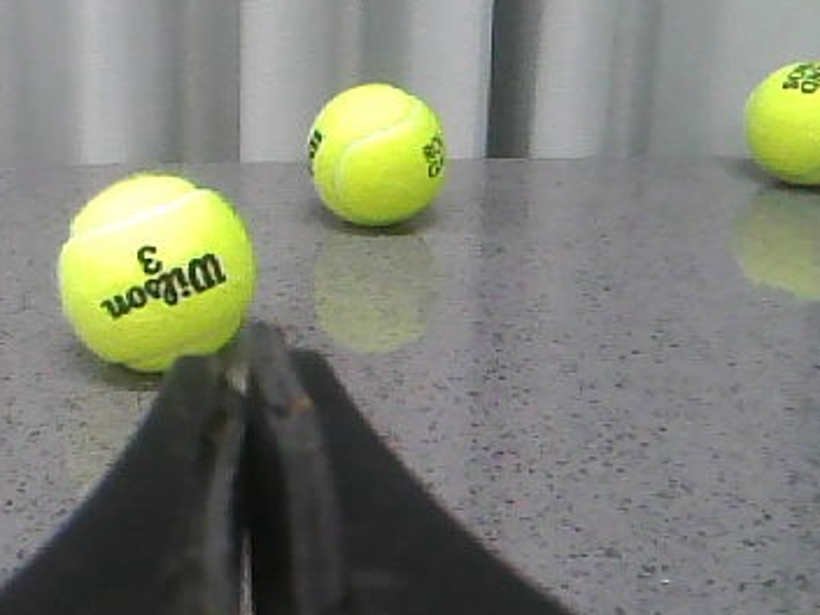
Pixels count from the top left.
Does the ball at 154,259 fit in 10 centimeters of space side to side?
yes
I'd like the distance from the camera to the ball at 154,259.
roughly 14.6 inches
